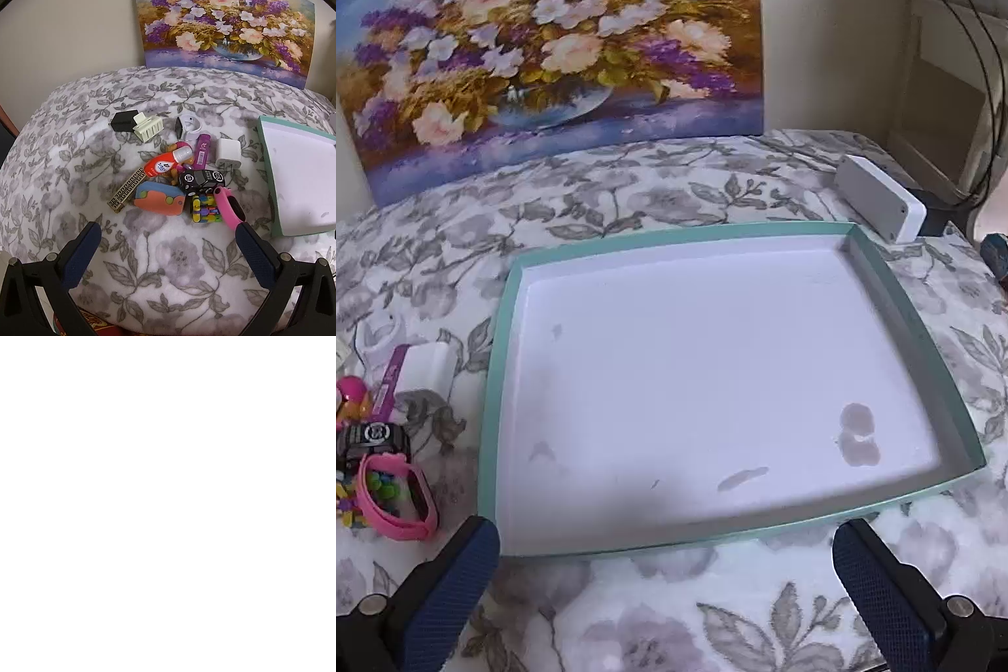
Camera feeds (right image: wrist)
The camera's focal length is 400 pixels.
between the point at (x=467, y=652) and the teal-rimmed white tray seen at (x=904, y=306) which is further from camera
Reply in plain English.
As for the point at (x=467, y=652) and the teal-rimmed white tray seen at (x=904, y=306), the farther away is the teal-rimmed white tray seen at (x=904, y=306).
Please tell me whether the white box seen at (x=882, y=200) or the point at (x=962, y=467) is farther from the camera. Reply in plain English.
Out of the white box seen at (x=882, y=200) and the point at (x=962, y=467), the one further from the camera is the white box seen at (x=882, y=200).
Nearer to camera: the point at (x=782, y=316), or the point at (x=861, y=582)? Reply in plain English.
Between the point at (x=782, y=316) and the point at (x=861, y=582), the one that comes first in depth is the point at (x=861, y=582).
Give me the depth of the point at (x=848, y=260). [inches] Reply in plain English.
In this image, the depth of the point at (x=848, y=260) is roughly 13.0 inches.
